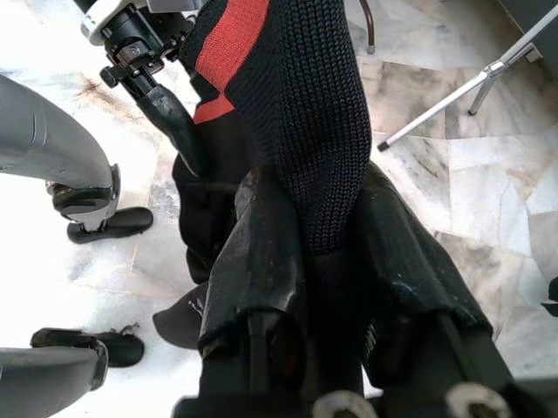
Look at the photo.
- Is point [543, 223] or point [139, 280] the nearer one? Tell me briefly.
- Of point [543, 223] and point [139, 280], the one in front from the camera's view is point [139, 280].
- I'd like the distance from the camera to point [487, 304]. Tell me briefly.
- Measured from the camera, point [487, 304] is 40.1 in away.
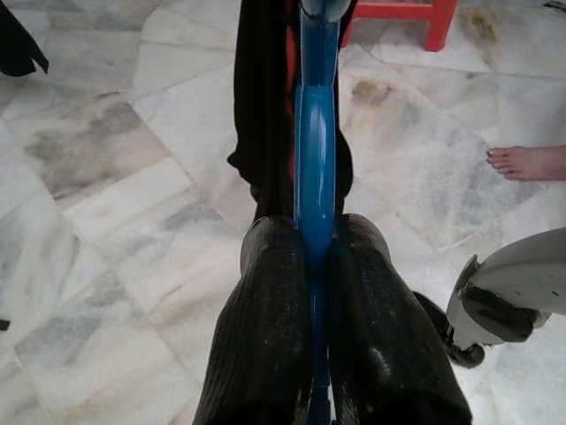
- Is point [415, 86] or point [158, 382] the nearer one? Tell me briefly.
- Of point [415, 86] and point [158, 382], the one in front from the camera's view is point [158, 382].
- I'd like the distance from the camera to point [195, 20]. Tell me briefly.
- Measured from the camera, point [195, 20] is 44.4 in away.
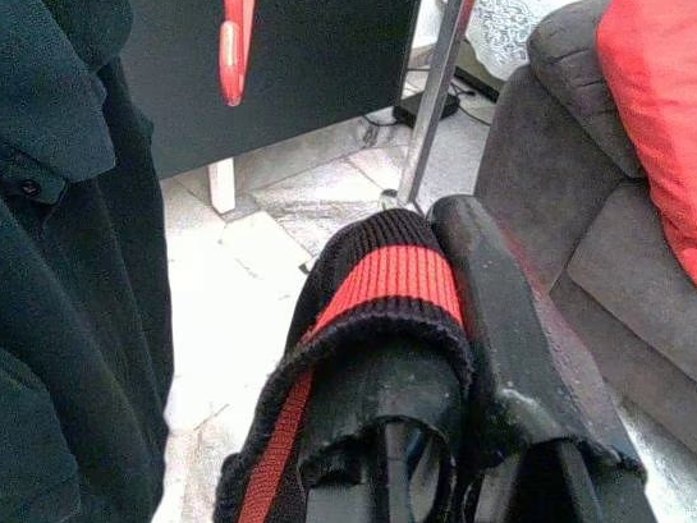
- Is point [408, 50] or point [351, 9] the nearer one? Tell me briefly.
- Of point [408, 50] and point [351, 9], the one in front from the camera's view is point [351, 9].
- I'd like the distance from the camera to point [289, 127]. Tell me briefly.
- Measured from the camera, point [289, 127] is 36.7 in away.
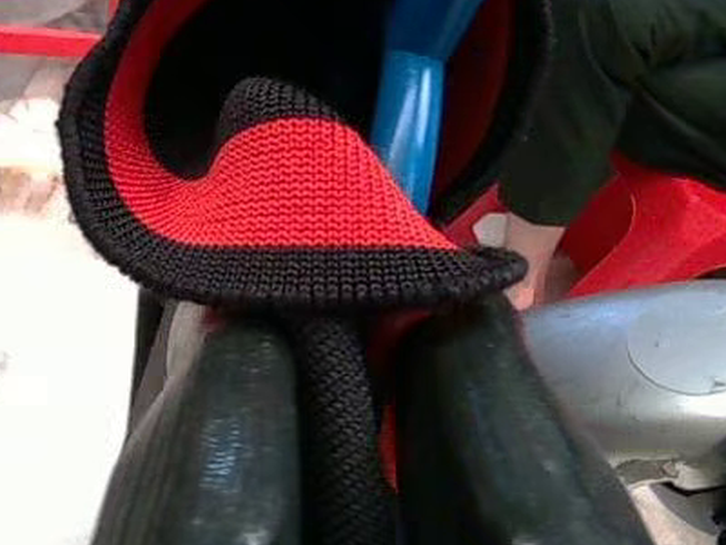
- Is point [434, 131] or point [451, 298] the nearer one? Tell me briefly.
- Of point [434, 131] and point [451, 298], the one in front from the camera's view is point [451, 298].
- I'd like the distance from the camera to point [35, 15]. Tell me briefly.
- Measured from the camera, point [35, 15] is 47.2 in away.
